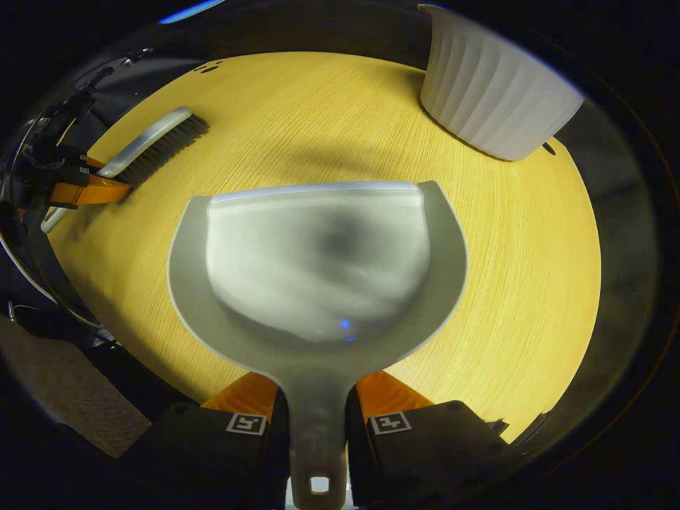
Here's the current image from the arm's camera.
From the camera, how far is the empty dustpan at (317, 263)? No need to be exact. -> 0.16 m.
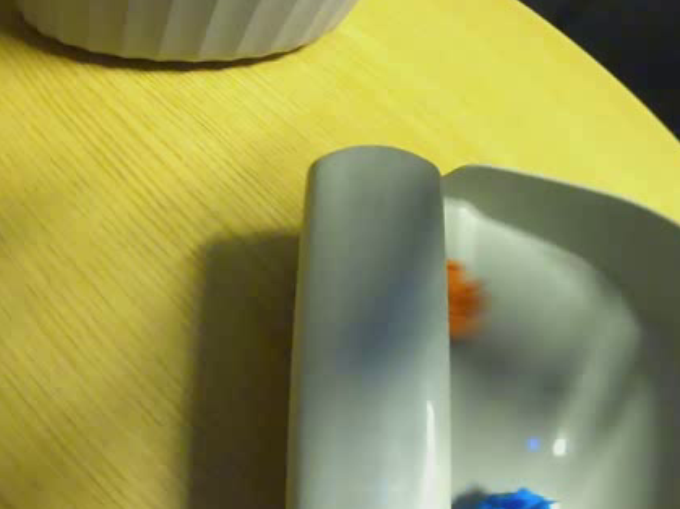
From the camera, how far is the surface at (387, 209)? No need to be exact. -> 0.12 m.
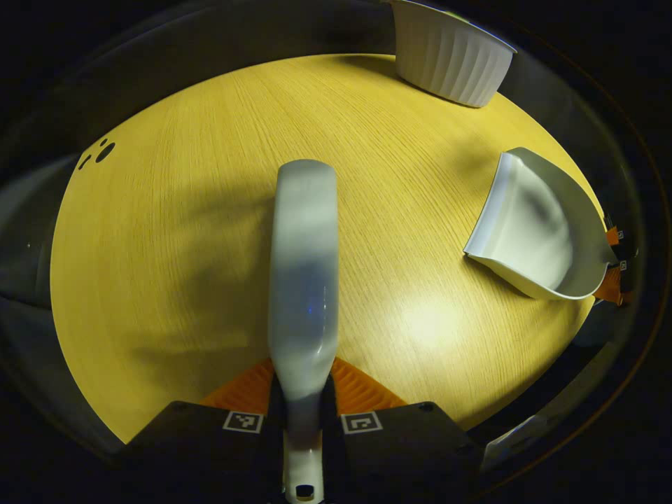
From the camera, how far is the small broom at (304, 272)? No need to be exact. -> 0.10 m.
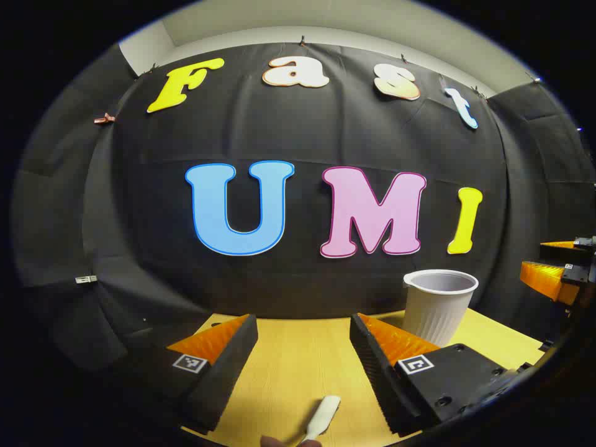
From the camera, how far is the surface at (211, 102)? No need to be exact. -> 0.46 m.
